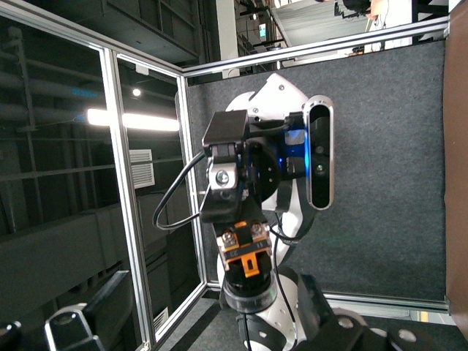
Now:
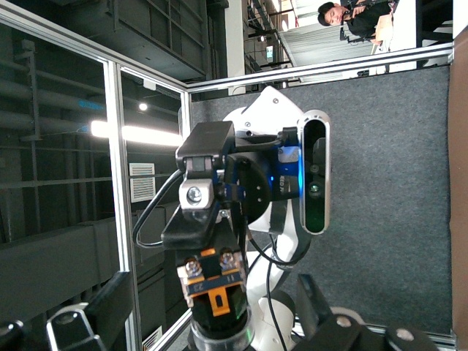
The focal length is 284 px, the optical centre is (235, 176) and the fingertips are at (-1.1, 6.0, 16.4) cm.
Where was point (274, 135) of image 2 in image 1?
[281, 120]
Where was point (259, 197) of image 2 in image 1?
[271, 177]
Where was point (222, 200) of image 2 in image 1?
[245, 181]
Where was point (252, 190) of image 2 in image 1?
[264, 171]
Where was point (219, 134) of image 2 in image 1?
[237, 122]
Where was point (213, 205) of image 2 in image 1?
[238, 186]
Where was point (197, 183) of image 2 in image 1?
[224, 166]
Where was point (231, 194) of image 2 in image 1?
[250, 176]
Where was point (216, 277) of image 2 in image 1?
[248, 244]
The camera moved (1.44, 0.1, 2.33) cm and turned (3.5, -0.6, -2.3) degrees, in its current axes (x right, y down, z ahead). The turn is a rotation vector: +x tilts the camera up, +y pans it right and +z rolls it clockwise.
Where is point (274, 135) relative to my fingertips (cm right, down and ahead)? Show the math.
Same point in image 1: (281, 120)
Lens distortion: small
With the camera's turn undone = (281, 120) rotated by (-3.5, 0.6, 2.3) degrees = (285, 140)
Parallax in x = 285 - 274 = 11 px
Pixels from centre = 285 - 235 = 50 px
Depth = (focal length * move right - pixels from centre * move ahead) / parallax = (284 * 1.44 - 50 * 2.33) / 11 = (408.96 - 116.5) / 11 = 292.46 / 11 = 26.6 cm
Right of the camera = (x - centre x) * depth / focal length = (274 - 235) * 26.6 / 284 = 3.7 cm
Down from the camera = (y - centre y) * depth / focal length = (135 - 176) * 26.6 / 284 = -3.8 cm
From the fingertips = (right, down, depth) - fingertips = (3.7, -3.8, 26.6) - (-1.1, 6.0, 16.4) = (4.8, -9.8, 10.2) cm
If I closed now, would that point be between the fingertips? no
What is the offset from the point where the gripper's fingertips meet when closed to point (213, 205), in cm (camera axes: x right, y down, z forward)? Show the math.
Same point in image 1: (238, 186)
Lens distortion: small
With the camera's turn undone = (238, 186) rotated by (-3.5, 0.6, 2.3) degrees = (240, 204)
Parallax in x = 240 - 213 = 27 px
Pixels from centre = 240 - 235 = 5 px
Depth = (focal length * move right - pixels from centre * move ahead) / parallax = (284 * 1.44 - 5 * 2.33) / 27 = (408.96 - 11.65) / 27 = 397.31 / 27 = 14.7 cm
Right of the camera = (x - centre x) * depth / focal length = (213 - 235) * 14.7 / 284 = -1.1 cm
Down from the camera = (y - centre y) * depth / focal length = (205 - 176) * 14.7 / 284 = 1.5 cm
From the fingertips = (right, down, depth) - fingertips = (-1.1, 1.5, 14.7) - (-1.1, 6.0, 16.4) = (0.0, -4.5, -1.7) cm
If I closed now, would that point be between the fingertips? no
